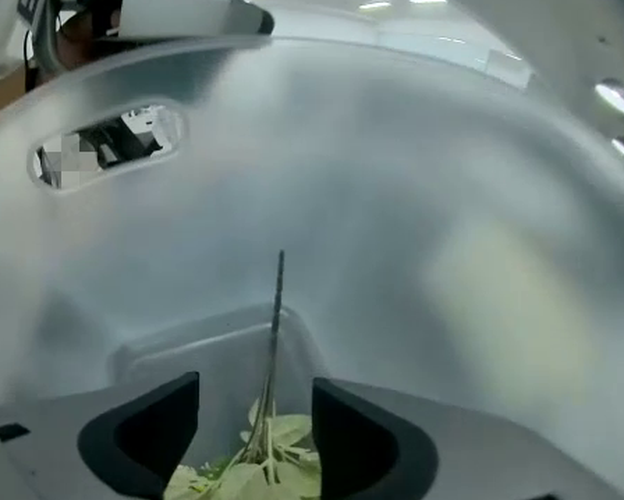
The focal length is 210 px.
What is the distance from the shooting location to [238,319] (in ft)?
0.706

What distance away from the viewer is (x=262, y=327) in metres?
0.224

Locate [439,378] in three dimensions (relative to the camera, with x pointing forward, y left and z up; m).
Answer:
(0.205, -0.149, -0.136)

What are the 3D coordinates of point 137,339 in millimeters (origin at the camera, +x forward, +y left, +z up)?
(162, 182, -95)

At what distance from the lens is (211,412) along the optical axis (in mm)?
153

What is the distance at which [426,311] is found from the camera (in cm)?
26.1

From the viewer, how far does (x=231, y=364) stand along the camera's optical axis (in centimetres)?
19.1

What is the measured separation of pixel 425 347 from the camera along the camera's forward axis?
0.747ft

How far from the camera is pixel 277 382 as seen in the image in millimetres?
192

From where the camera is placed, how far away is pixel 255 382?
0.186 meters

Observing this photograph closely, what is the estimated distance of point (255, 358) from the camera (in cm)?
20.1

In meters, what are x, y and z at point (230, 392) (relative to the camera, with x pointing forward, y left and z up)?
(0.172, 0.075, -0.142)
